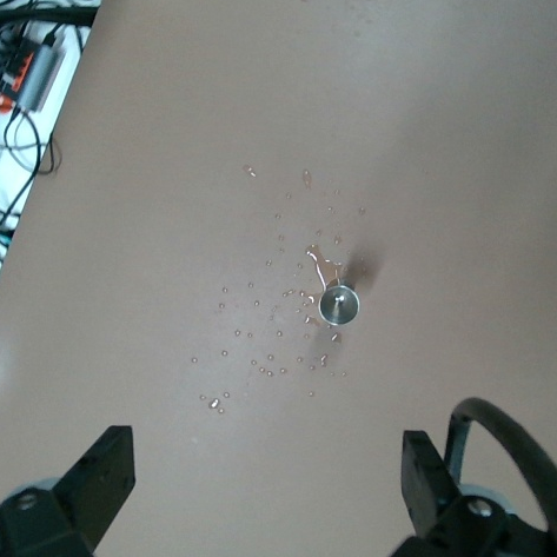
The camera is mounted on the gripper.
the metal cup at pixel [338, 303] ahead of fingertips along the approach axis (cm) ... 40.0
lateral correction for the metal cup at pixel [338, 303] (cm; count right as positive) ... +6.1
